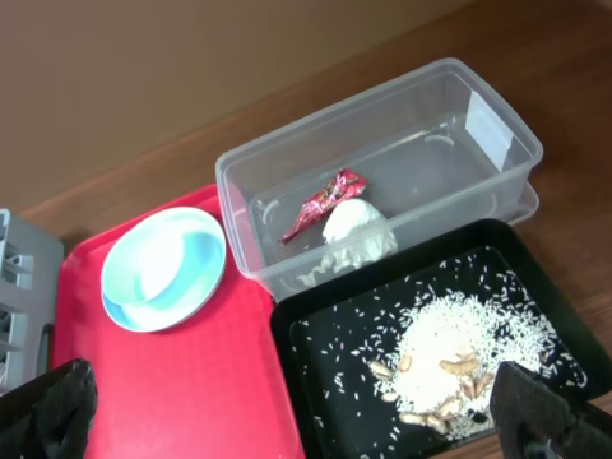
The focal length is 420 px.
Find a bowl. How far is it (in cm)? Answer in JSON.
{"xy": [165, 262], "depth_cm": 57.0}
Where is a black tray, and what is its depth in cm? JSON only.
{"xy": [422, 269], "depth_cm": 45.8}
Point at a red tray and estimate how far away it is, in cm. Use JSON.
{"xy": [193, 395], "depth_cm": 45.8}
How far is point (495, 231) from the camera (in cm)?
43.1
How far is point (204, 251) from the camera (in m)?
0.556
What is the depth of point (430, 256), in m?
0.448
